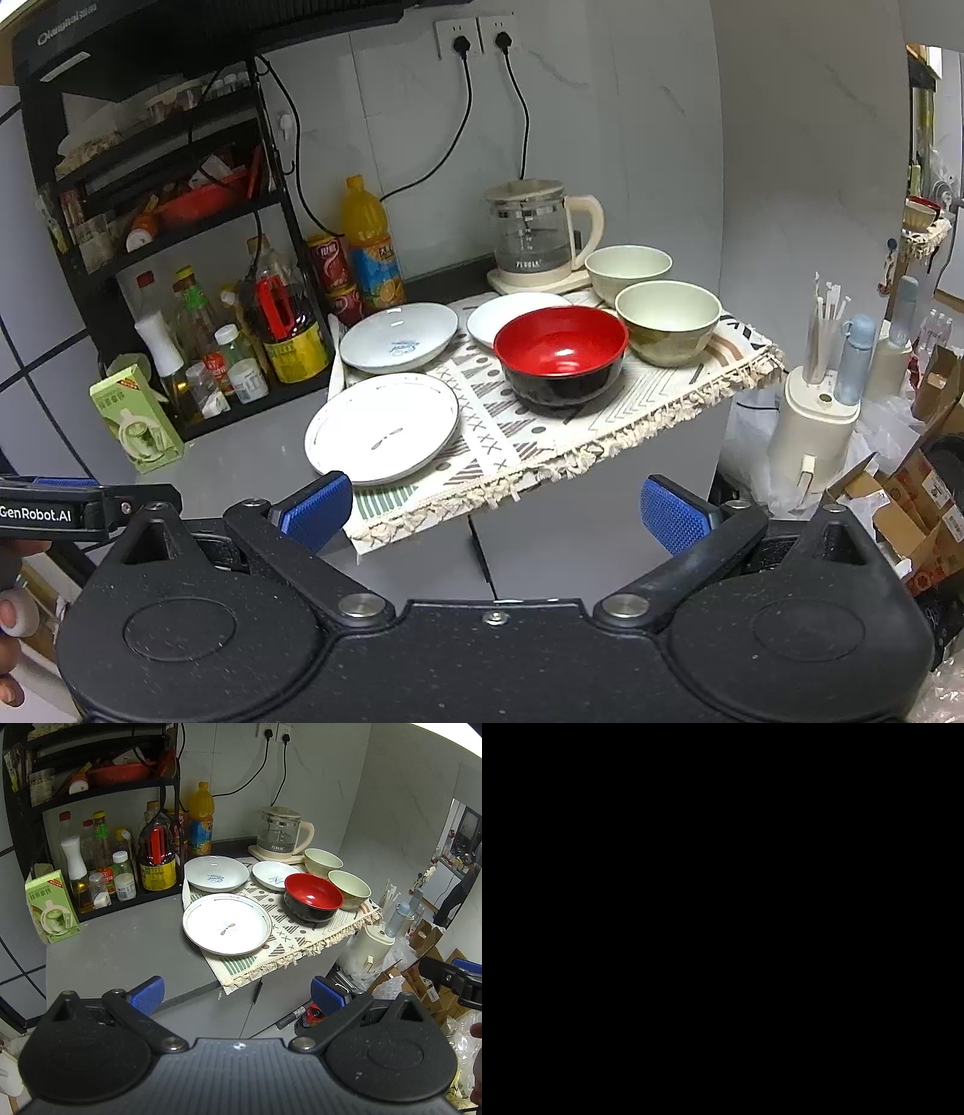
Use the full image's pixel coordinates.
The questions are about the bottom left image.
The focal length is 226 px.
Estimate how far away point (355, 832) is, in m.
1.197
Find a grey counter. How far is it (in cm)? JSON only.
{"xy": [126, 952], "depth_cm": 44.4}
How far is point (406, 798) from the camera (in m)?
0.819
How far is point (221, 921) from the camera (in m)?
0.537
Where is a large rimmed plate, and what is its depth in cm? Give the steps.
Pixel: (228, 923)
Opposite edges: (182, 921), (271, 928)
Apparent size = √((271 − 182)² + (928 − 921)²) = 89 px
Physical size ≈ 20.2 cm
Distance from the camera = focal length × physical size ÷ apparent size = 226 × 20.2 ÷ 89 = 51.3 cm
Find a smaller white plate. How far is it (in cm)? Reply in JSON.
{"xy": [274, 875], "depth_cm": 74.2}
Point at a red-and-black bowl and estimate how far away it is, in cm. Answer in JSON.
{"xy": [313, 897], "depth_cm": 62.8}
